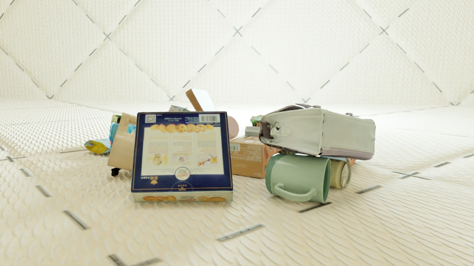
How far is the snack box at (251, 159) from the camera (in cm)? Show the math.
Edges: (230, 150), (278, 150)
True size: about 11.2 cm
Apparent size = 278 - 230 = 48 px
Focal length: about 390 px
Depth = focal length * true size / apparent size = 390 * 11.2 / 48 = 91.0 cm
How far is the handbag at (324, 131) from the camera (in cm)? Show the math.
Edges: (259, 124), (374, 137)
True size: about 22.4 cm
Apparent size = sqrt((374 - 259)^2 + (137 - 124)^2) = 116 px
Depth = focal length * true size / apparent size = 390 * 22.4 / 116 = 75.3 cm
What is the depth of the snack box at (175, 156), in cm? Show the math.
Edges: (133, 156), (231, 156)
True size: about 18.4 cm
Apparent size = 231 - 133 = 98 px
Depth = focal length * true size / apparent size = 390 * 18.4 / 98 = 73.2 cm
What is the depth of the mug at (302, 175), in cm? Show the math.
Edges: (265, 177), (330, 177)
True size: about 11.9 cm
Apparent size = 330 - 265 = 65 px
Depth = focal length * true size / apparent size = 390 * 11.9 / 65 = 71.4 cm
